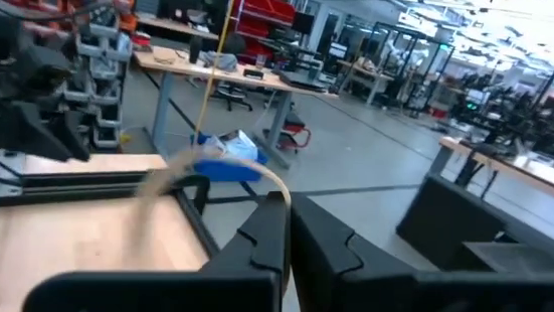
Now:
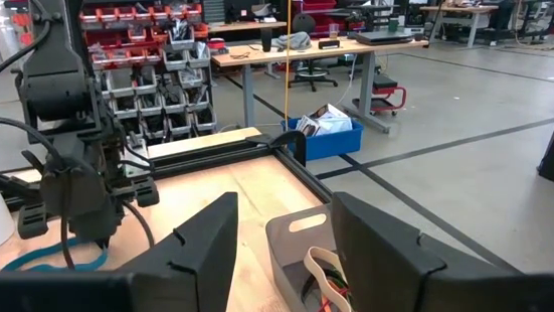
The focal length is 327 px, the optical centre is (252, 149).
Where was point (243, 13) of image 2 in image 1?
[178, 13]
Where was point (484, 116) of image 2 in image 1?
[367, 171]
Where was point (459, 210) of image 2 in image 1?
hidden
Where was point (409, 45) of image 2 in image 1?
[322, 94]
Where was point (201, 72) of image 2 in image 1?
[117, 66]
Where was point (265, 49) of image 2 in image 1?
[191, 60]
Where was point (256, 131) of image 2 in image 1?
[162, 161]
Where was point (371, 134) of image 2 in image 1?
[273, 167]
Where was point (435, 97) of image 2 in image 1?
[333, 144]
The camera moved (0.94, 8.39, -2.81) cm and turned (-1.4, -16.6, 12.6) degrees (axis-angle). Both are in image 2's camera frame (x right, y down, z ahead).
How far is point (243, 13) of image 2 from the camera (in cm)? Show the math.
Same point in image 1: (178, 13)
Lens distortion: small
With the camera's turn undone = (178, 13) rotated by (1.4, 16.6, -12.6) degrees = (245, 17)
Parallax in y = 17 - 13 = 4 px, too small to triangulate
Depth by eye ≈ 477.6 cm
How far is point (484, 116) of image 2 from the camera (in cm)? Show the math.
Same point in image 1: (367, 171)
Lens distortion: small
With the camera's turn undone = (367, 171) rotated by (1.4, 16.6, -12.6) degrees = (490, 125)
Parallax in y = 125 - 116 = 9 px, too small to triangulate
Depth by eye ≈ 307.2 cm
